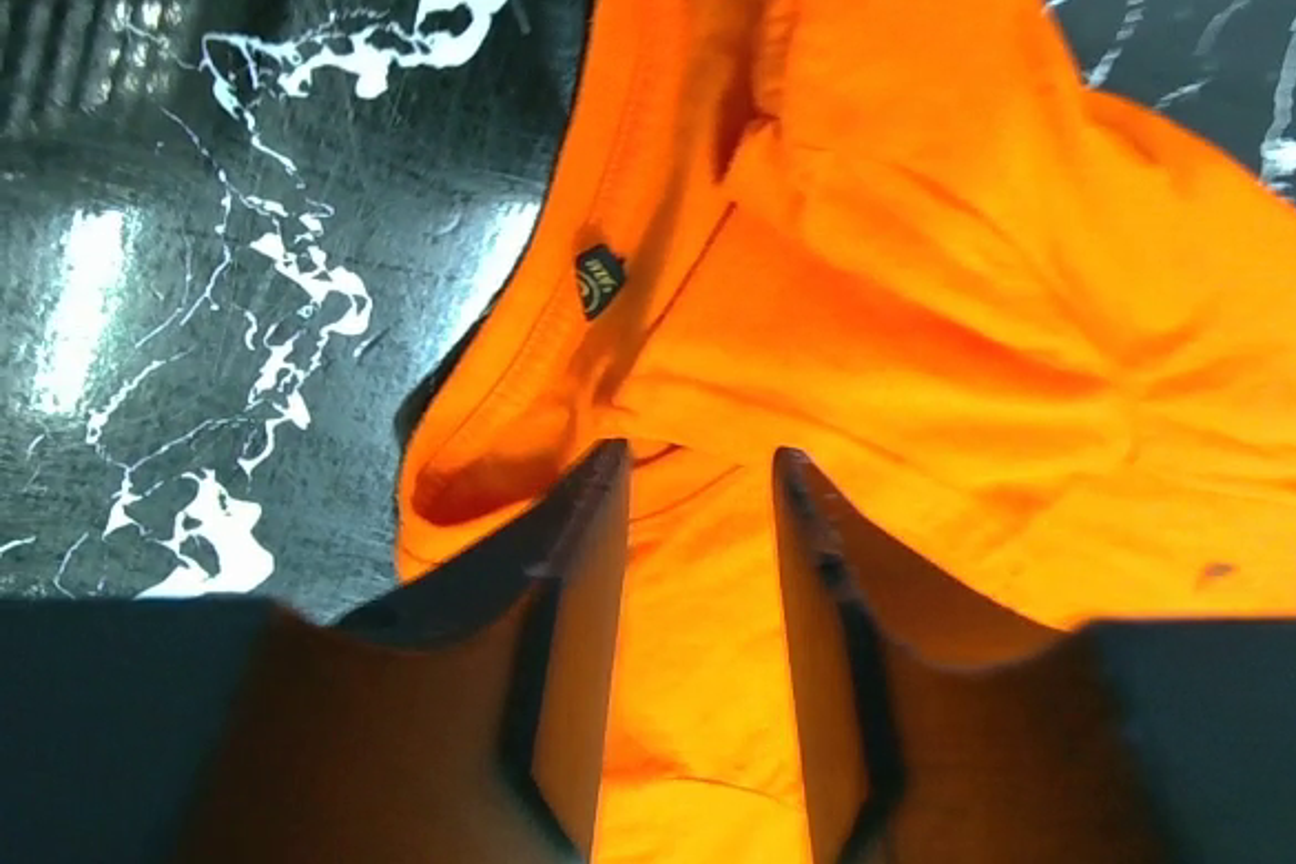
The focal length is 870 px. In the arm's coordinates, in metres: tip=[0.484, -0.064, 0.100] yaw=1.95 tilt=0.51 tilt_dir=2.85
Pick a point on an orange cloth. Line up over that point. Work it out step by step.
Orange cloth: at (1086, 364)
Where the gripper would land: (602, 293)
Offset right in the picture ≈ 0.151 m
Offset up in the picture ≈ -0.041 m
Picture right, in the arm's axes = (cos(yaw), sin(yaw)) = (cos(1.95), sin(1.95)) = (-0.370, 0.929)
Picture up, in the arm's axes = (-sin(yaw), cos(yaw)) = (-0.929, -0.370)
Move = offset right × picture right + offset up × picture up = 0.151 × (-0.370, 0.929) + (-0.041) × (-0.929, -0.370) = (-0.018, 0.155) m
Goal = tip + move = (0.484, -0.064) + (-0.018, 0.155) = (0.466, 0.091) m
Distance to move = √((-0.018)² + 0.155²) = 0.156 m
Lined up before moving (within 0.02 m)? 0.156 ≥ 0.02, so no
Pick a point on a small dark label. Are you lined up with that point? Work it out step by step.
Small dark label: at (599, 264)
Where the gripper would land: (602, 293)
Offset right in the picture ≈ 0.000 m
Offset up in the picture ≈ 0.008 m
Picture right, in the arm's axes = (cos(yaw), sin(yaw)) = (cos(1.95), sin(1.95)) = (-0.370, 0.929)
Picture up, in the arm's axes = (-sin(yaw), cos(yaw)) = (-0.929, -0.370)
Move = offset right × picture right + offset up × picture up = 0.000 × (-0.370, 0.929) + 0.008 × (-0.929, -0.370) = (-0.007, -0.003) m
Goal = tip + move = (0.484, -0.064) + (-0.007, -0.003) = (0.477, -0.067) m
Distance to move = √((-0.007)² + (-0.003)²) = 0.008 m
Lined up (within 0.02 m)? 0.008 < 0.02, so yes
